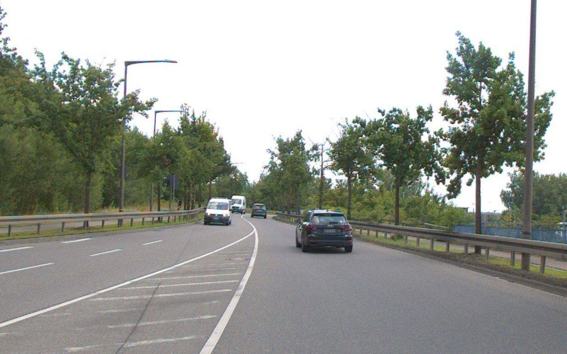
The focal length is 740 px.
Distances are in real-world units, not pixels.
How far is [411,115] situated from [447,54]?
12.4 m

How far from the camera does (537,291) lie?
1419 cm

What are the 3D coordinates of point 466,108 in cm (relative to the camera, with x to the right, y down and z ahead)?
(586, -211, 2347)

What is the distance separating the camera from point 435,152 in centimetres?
3560

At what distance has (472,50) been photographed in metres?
22.8

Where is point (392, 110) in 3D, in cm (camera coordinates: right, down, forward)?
(519, -304, 3515)

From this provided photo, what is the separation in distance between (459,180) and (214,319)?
15934 mm

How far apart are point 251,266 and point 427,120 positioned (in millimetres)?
17950

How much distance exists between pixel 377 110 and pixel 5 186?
19.8m

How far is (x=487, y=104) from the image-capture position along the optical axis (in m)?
22.6

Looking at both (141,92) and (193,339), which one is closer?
(193,339)

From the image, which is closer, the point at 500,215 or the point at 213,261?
the point at 213,261

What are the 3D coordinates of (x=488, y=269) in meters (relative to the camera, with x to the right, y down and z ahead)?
(5.08, 2.19, 18.01)

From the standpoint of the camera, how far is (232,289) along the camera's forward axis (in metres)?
14.1

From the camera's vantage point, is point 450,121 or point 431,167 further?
point 431,167

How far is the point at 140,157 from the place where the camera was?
4626 centimetres

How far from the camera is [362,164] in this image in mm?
46309

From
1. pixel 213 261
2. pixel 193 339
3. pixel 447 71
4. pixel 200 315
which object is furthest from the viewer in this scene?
pixel 447 71

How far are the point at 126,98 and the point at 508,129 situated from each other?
18.4 metres

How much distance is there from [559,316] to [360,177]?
1479 inches

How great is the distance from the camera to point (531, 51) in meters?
17.8

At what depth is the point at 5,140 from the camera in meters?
38.9

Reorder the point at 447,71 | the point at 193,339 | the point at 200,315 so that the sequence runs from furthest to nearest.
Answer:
the point at 447,71 → the point at 200,315 → the point at 193,339
